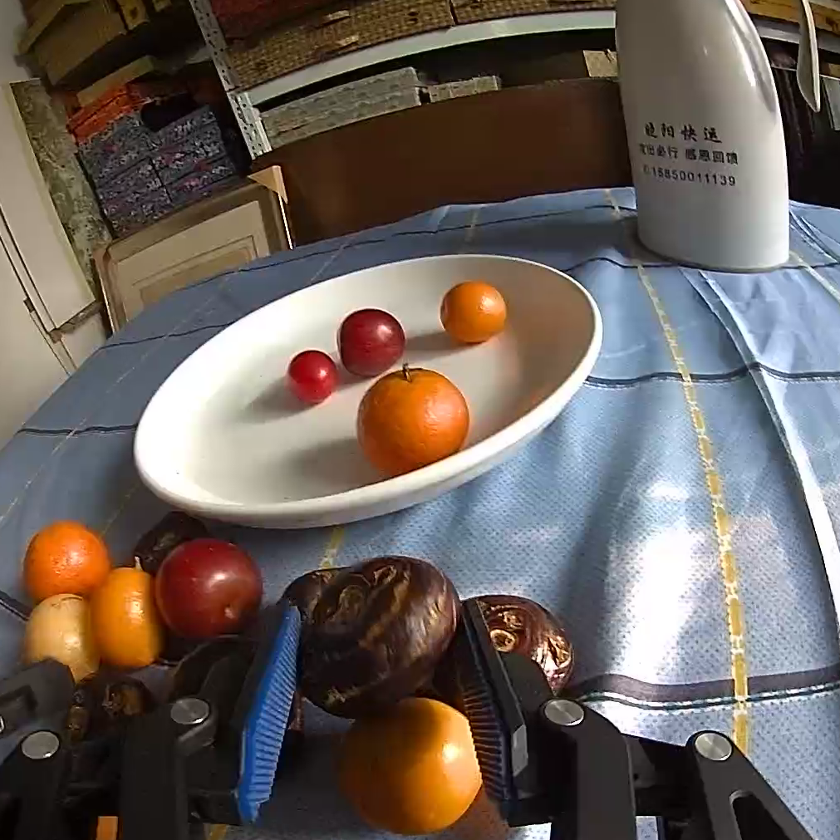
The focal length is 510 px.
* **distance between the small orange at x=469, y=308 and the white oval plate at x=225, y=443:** 16 centimeters
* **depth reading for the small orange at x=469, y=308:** 27 centimeters
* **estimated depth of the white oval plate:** 28 centimeters
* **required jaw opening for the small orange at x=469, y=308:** 4 centimeters
